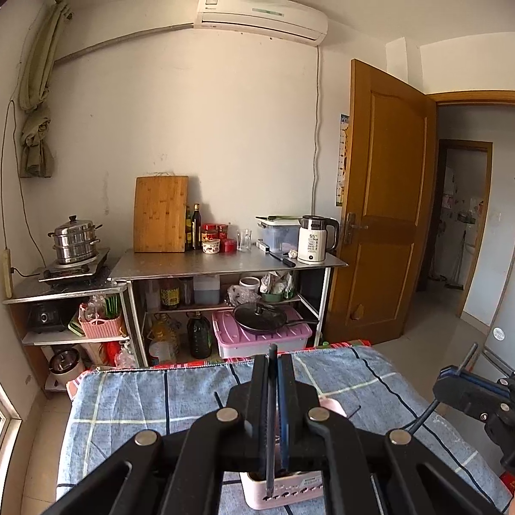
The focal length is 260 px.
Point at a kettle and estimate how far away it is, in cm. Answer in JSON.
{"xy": [313, 226], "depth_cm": 125.4}
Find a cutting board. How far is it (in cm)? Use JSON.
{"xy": [159, 196], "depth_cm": 130.0}
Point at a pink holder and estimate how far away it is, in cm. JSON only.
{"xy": [299, 487], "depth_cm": 29.0}
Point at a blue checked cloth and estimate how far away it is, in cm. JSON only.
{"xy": [116, 404], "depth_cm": 44.3}
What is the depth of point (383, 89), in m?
1.107
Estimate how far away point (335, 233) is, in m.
1.299
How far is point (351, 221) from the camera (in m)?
1.405
